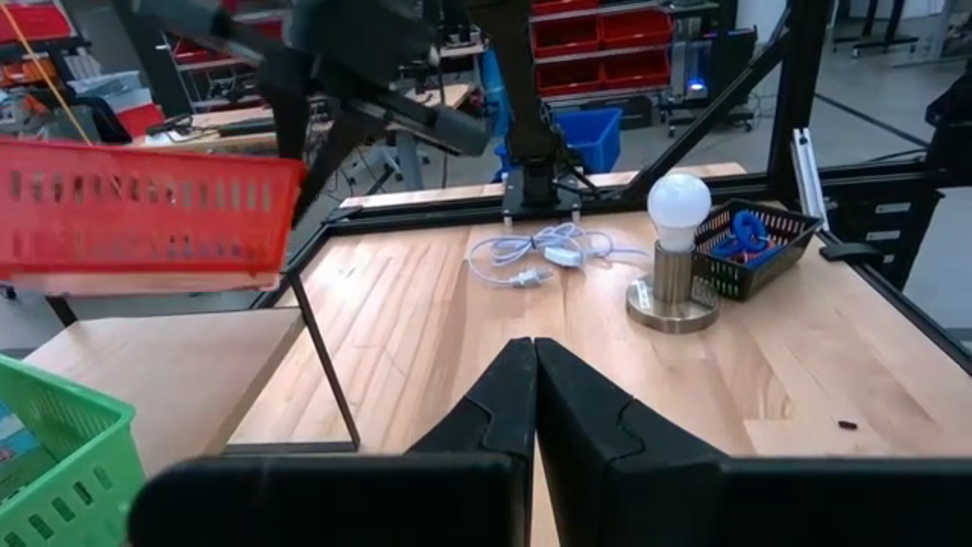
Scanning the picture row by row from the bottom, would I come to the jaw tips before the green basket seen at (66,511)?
No

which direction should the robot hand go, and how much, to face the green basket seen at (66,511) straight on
Left by 17.6 cm, then down by 9.5 cm

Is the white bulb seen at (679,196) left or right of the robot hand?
Right

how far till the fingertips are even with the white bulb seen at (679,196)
37.3 cm

